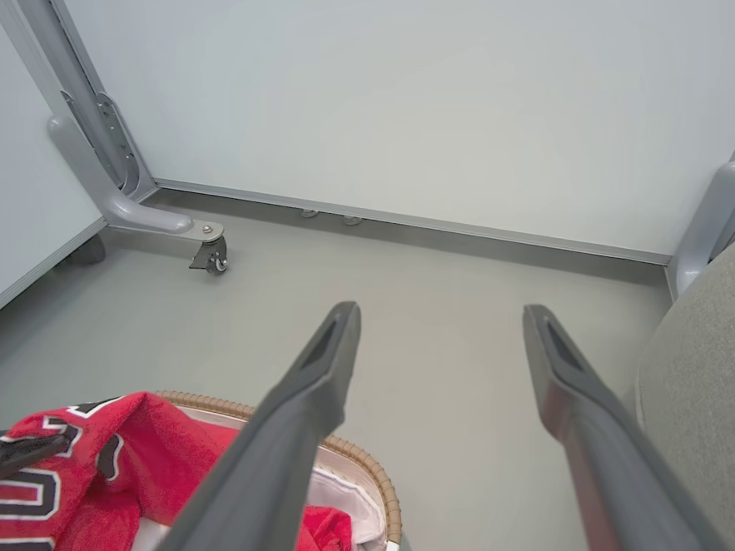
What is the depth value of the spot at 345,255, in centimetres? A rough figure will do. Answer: ~74 cm
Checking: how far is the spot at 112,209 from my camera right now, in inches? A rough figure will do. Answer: ~28 in
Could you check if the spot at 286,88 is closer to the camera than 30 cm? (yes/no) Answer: no
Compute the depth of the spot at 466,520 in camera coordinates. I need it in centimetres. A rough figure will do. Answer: ~41 cm
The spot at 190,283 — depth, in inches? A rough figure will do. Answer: ~29 in
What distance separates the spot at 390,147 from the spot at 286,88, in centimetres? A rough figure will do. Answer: ~17 cm
